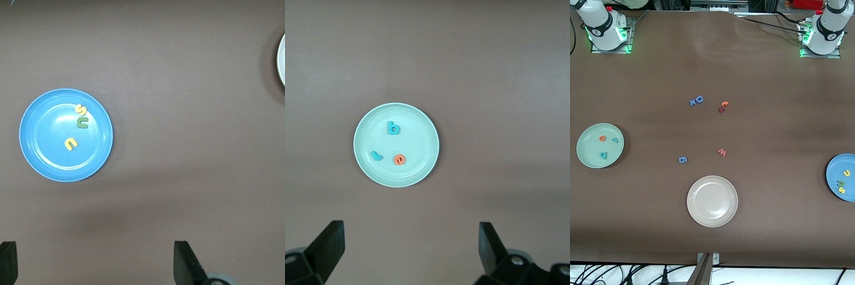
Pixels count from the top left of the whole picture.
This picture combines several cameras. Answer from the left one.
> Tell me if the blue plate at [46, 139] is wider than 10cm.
yes
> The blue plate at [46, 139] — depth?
579mm
